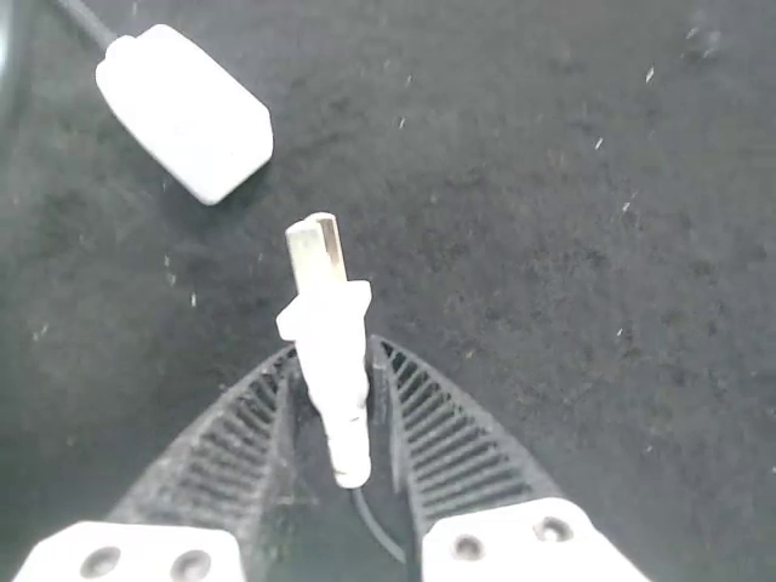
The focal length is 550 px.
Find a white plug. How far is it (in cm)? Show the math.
Location: (182, 106)
Edge pixels: (113, 43), (253, 172)
Size in pixels = sqrt((253 - 113)^2 + (172 - 43)^2) = 190 px
Physical size ≈ 5.8 cm
Depth = focal length * physical size / size in pixels = 550 * 5.8 / 190 = 16.8 cm
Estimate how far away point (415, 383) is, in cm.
11.4
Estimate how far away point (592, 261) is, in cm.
19.2
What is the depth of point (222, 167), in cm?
16.5
